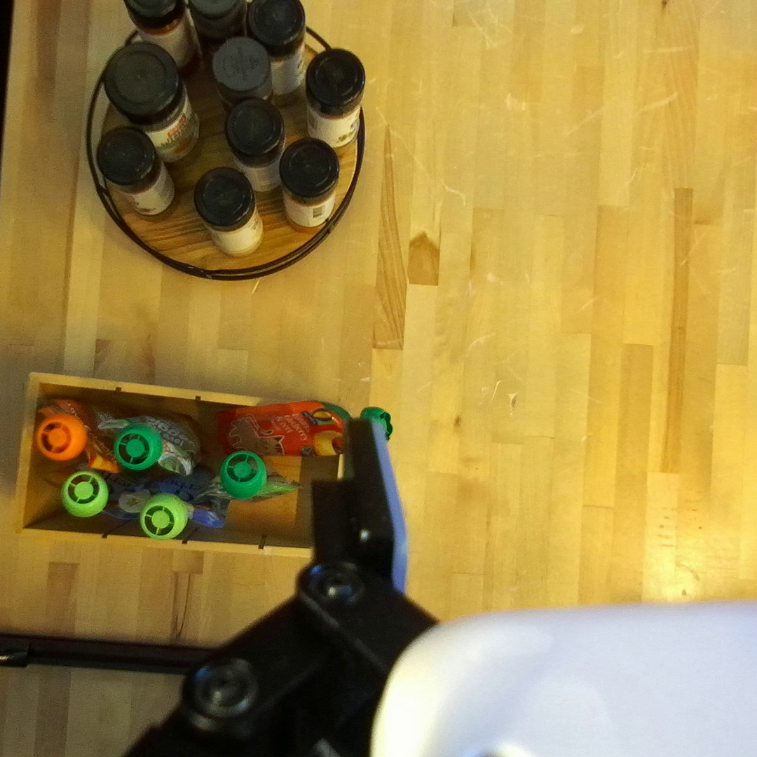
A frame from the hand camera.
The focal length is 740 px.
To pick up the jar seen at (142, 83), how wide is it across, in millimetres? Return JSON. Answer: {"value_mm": 48}
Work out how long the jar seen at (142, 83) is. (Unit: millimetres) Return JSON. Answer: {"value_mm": 91}
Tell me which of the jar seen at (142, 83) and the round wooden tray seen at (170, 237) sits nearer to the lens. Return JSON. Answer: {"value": "jar"}
